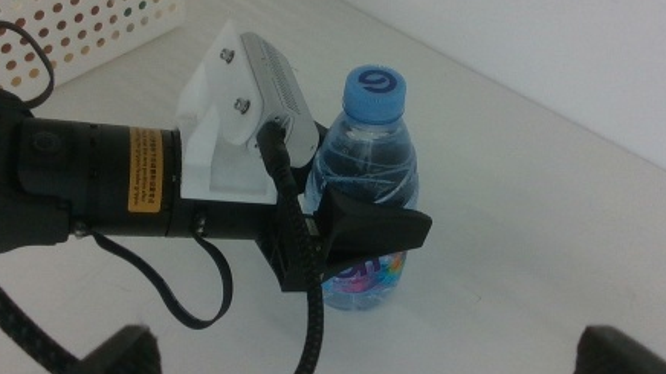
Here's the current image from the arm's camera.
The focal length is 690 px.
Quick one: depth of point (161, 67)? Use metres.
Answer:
0.607 metres
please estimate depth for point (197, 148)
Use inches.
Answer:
12.4 inches
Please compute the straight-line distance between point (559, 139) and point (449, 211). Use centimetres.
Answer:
13.0 centimetres
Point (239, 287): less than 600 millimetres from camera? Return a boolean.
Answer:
True
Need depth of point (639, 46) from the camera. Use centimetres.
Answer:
51.3 centimetres
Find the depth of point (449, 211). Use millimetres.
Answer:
511 millimetres
